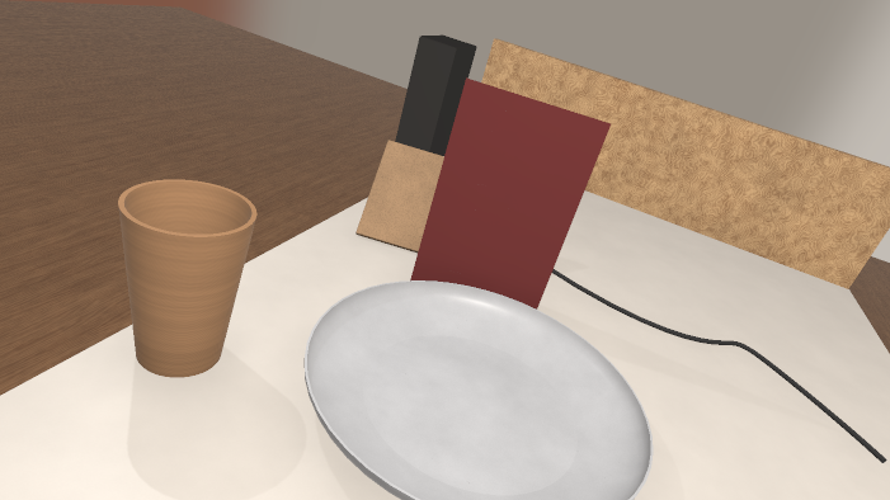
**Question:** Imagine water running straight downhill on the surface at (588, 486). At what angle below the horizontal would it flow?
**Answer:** About 19 degrees

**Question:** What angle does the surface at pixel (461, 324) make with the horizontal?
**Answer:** About 18 degrees

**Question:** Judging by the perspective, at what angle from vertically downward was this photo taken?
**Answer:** About 64 degrees

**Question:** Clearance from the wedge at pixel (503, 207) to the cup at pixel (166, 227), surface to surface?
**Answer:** About 6.9 in

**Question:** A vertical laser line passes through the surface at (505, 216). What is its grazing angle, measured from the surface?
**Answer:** About 0 degrees

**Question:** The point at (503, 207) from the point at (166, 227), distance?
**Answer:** About 10.2 in

